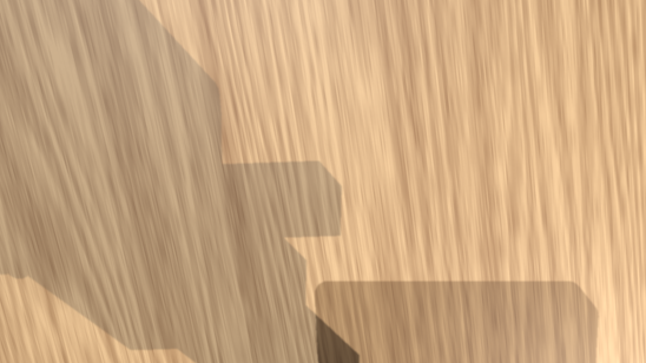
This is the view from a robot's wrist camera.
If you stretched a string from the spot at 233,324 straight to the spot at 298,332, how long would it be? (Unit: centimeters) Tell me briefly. Estimated: 1.8 cm.
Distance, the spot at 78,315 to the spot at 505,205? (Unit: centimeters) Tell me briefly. Around 12.1 cm, point to point.
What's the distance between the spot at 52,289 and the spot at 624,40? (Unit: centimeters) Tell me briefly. approx 16.5 cm
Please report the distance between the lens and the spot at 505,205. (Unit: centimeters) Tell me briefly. Close to 12.6 cm.
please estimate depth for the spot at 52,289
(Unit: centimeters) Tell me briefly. It's 13.4 cm away.
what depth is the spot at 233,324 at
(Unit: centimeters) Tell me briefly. The spot at 233,324 sits about 13.4 cm away.
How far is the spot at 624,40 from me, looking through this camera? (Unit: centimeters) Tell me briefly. Approximately 11.8 cm.
